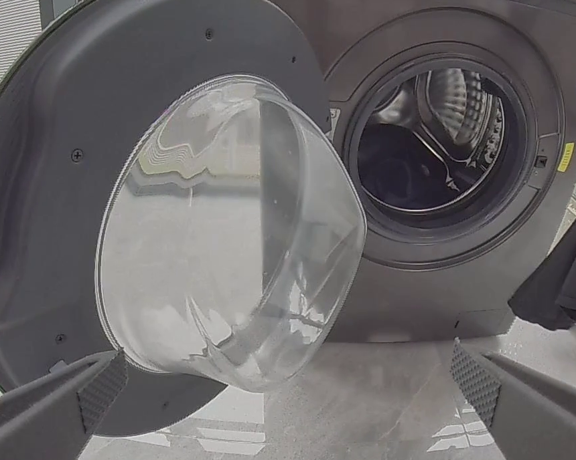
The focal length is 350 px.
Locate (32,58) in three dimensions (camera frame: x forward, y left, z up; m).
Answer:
(0.143, 0.137, 0.087)

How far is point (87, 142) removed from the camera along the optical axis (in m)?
0.17

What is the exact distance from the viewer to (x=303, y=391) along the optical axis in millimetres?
683

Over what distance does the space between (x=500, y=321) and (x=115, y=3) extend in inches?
35.32

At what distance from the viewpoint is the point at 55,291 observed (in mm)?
187

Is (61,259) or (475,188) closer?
(61,259)

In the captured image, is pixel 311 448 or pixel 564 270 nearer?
pixel 564 270

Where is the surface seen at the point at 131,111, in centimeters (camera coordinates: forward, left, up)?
(19.2, 9.6, 7.0)

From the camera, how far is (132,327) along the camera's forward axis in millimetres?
247

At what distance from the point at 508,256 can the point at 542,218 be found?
0.10 metres

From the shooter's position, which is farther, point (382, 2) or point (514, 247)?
point (514, 247)

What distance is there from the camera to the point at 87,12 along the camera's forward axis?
0.16 metres

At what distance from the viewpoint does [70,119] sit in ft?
0.52

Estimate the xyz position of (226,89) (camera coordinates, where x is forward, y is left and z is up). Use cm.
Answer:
(25.7, 4.9, 11.0)

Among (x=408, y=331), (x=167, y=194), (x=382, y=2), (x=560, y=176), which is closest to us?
(x=167, y=194)

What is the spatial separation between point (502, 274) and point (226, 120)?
0.65 m

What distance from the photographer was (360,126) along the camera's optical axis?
498 mm

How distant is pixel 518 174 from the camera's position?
53.1cm

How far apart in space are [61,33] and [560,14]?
0.62 m

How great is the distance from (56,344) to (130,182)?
0.12 meters

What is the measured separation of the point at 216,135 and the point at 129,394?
0.752 ft

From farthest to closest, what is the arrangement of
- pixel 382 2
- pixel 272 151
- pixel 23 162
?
pixel 382 2
pixel 272 151
pixel 23 162

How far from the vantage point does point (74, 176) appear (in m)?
0.17
